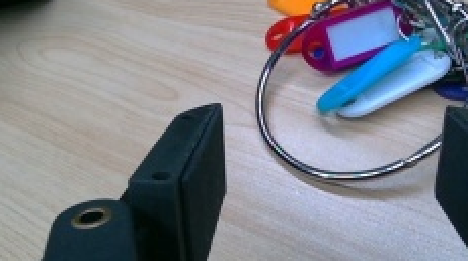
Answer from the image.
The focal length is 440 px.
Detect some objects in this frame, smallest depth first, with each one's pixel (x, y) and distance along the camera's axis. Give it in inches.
blue plastic key tag: [347, 90], 6.6 in
purple plastic key tag: [347, 39], 7.1 in
red plastic key tag: [280, 31], 8.3 in

